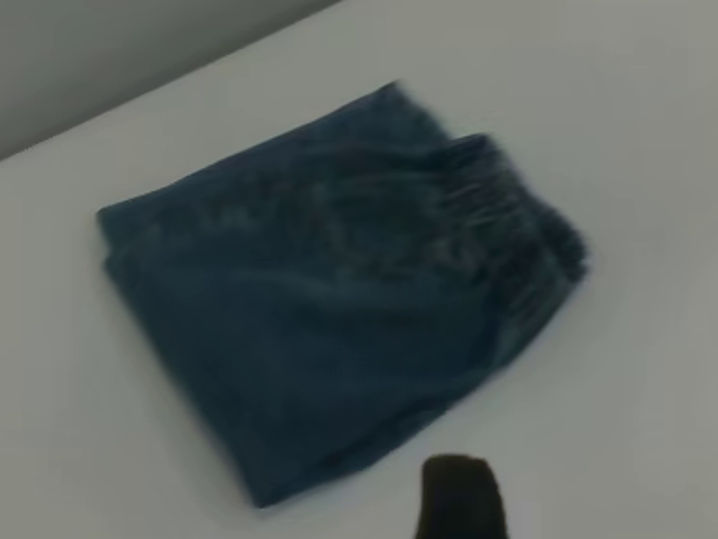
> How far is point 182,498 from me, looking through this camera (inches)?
22.8 in
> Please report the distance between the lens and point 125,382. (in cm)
62.4 cm
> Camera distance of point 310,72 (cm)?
75.3 cm
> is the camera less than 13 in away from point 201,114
No
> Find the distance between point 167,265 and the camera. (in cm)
64.7 cm
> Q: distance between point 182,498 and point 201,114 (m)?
0.269 m
